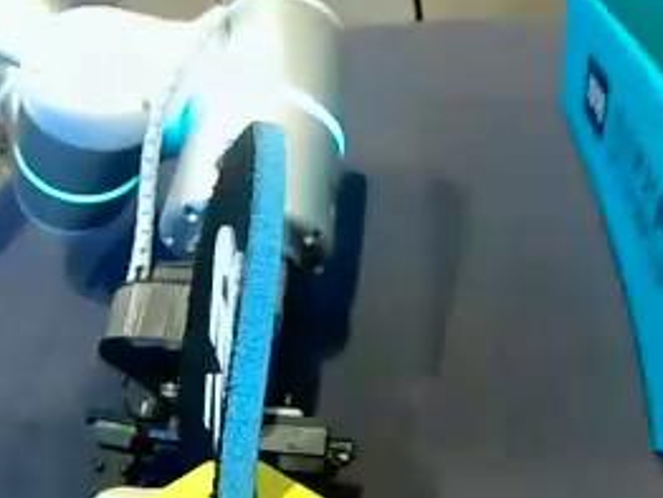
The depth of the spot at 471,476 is 27.0 cm.
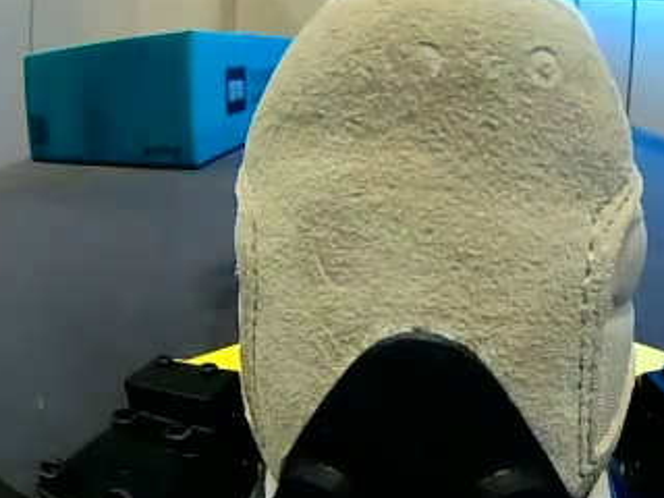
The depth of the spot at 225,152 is 49.8 cm.
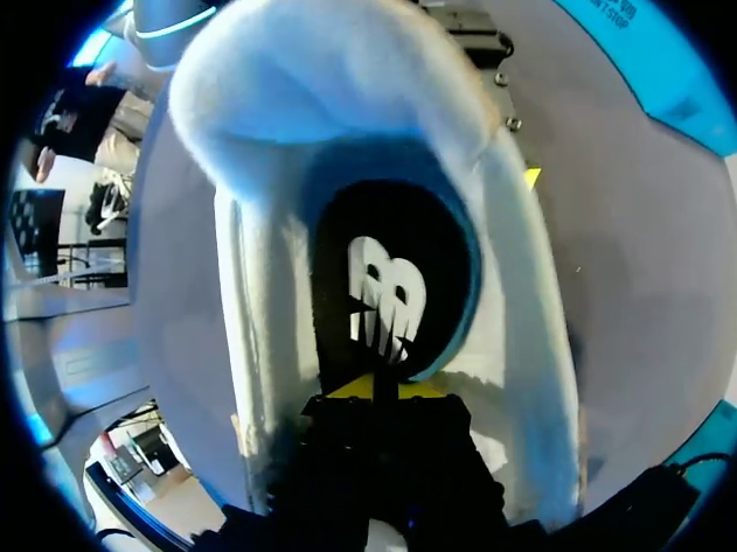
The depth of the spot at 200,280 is 17.3 cm.
